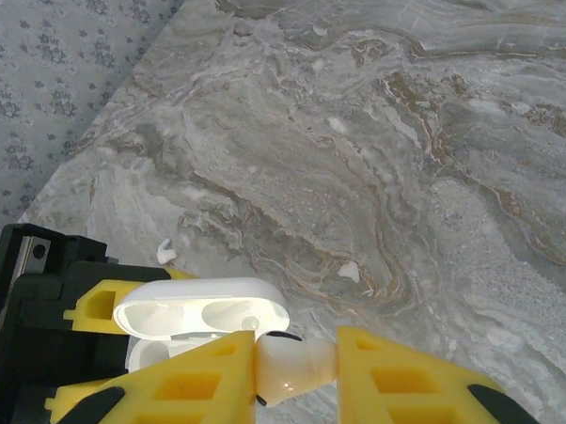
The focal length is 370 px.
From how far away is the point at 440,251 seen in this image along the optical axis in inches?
12.67

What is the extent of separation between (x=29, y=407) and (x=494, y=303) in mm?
302

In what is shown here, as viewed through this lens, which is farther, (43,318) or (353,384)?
(43,318)

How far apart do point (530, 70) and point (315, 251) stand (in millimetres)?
290

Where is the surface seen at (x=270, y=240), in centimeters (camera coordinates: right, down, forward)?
(-1.3, 3.0, 39.3)

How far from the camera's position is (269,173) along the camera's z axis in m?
0.434

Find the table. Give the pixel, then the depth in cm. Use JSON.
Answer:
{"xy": [413, 171], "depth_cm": 36.6}

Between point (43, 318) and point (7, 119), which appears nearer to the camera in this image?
point (43, 318)

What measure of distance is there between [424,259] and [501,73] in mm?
222

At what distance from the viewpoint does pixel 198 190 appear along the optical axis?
464 millimetres

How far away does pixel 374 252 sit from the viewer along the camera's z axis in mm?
344

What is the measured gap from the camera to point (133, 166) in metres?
0.534

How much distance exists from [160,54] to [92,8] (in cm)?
12.7

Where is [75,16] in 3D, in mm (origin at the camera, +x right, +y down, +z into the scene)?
(-342, -322, 604)

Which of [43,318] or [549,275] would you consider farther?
[549,275]

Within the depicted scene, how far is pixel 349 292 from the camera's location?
0.336m

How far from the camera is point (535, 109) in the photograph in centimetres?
34.6

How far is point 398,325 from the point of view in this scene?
0.308 meters
